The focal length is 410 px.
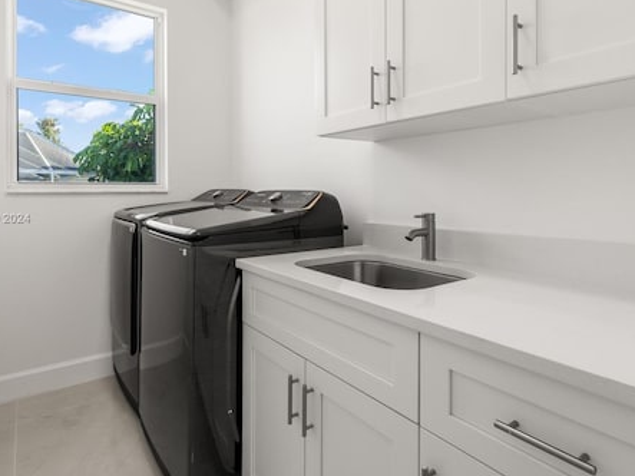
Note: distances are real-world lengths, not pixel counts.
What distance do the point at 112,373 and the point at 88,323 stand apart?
14.4 inches

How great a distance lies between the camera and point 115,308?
2.41 m

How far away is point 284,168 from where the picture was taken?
2.48 m

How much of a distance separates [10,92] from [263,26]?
1544 millimetres

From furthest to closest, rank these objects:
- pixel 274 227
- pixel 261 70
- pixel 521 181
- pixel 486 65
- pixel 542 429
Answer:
pixel 261 70 → pixel 274 227 → pixel 521 181 → pixel 486 65 → pixel 542 429

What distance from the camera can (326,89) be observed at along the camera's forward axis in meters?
1.61

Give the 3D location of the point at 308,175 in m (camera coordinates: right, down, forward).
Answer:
(-0.05, -0.35, 2.29)

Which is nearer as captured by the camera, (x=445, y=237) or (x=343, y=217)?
(x=445, y=237)

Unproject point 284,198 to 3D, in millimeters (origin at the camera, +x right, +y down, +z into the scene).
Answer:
(-163, -195, 2007)

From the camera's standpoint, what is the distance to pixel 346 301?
105 cm

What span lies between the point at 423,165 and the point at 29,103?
2.33 m

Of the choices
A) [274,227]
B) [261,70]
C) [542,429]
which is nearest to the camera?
[542,429]

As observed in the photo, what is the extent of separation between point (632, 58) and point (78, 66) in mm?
2852

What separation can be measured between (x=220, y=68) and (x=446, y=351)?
2754 millimetres

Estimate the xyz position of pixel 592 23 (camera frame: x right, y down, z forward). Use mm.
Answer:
(584, -457, 880)

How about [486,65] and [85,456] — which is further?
[85,456]

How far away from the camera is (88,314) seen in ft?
8.46

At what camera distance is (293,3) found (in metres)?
2.33

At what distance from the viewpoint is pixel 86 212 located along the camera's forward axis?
8.31 feet

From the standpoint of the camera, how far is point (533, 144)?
4.36ft

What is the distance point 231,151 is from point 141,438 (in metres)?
1.91

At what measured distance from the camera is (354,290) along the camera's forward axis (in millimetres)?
1087

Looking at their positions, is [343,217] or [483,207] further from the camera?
[343,217]
